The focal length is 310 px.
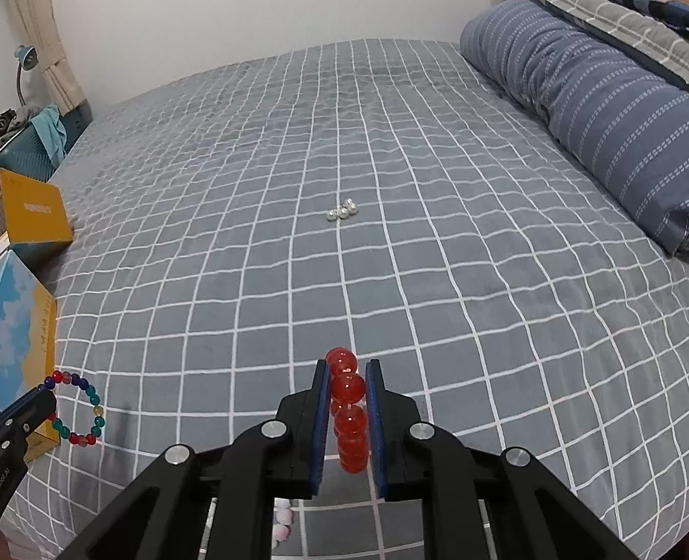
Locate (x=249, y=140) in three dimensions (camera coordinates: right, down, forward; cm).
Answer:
(-18.5, -27.2, 54.5)

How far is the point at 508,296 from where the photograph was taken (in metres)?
0.26

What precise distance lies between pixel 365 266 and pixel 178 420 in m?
0.22

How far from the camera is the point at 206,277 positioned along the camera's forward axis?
308mm

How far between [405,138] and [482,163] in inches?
5.50

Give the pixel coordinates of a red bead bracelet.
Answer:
[349,415]

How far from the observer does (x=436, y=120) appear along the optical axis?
1.726ft

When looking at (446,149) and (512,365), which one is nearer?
(512,365)

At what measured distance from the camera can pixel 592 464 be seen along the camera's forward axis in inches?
5.97

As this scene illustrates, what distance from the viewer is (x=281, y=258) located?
0.32 metres

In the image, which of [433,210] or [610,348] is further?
[433,210]

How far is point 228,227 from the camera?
363mm

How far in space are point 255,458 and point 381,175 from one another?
0.39 meters

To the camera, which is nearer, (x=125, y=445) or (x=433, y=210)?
(x=125, y=445)

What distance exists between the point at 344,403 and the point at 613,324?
0.28 meters

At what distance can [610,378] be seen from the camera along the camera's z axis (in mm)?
192

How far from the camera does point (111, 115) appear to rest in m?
0.85

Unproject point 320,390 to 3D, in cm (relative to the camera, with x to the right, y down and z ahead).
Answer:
(-0.8, 3.5, 9.4)
